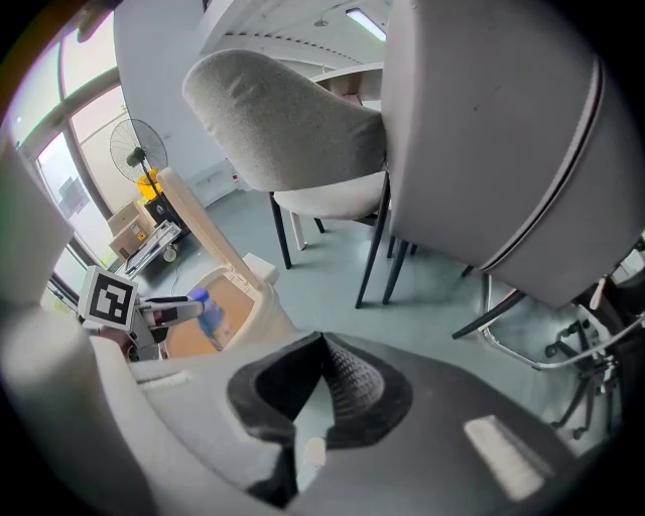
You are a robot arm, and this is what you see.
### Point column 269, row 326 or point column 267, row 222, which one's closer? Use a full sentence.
Between point column 269, row 326 and point column 267, row 222, the nearer to the camera turns out to be point column 269, row 326.

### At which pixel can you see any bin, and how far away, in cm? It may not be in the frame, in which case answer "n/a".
column 247, row 303, 39.5 centimeters

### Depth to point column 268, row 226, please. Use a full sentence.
The estimated depth of point column 268, row 226 from the camera is 121.8 centimeters.

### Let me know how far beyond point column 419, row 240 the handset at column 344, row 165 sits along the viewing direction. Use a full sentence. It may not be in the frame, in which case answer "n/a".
n/a

